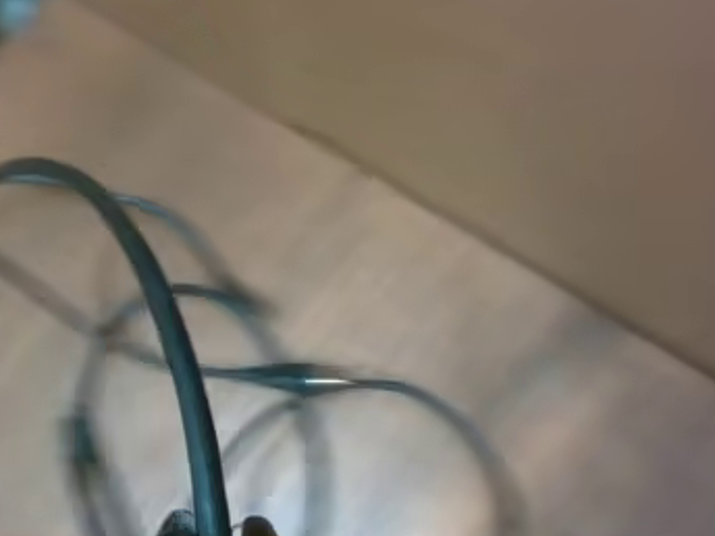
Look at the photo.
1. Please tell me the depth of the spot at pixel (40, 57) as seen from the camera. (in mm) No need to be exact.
417
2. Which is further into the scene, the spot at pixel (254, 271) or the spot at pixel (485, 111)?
spot at pixel (254, 271)
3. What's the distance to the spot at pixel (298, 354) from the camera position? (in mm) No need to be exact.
334
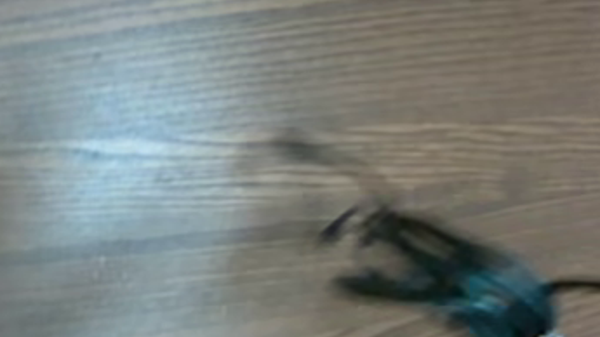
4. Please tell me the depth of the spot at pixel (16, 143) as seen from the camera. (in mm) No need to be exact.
364
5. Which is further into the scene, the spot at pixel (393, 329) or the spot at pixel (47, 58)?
spot at pixel (393, 329)
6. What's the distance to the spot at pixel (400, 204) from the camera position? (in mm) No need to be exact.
491
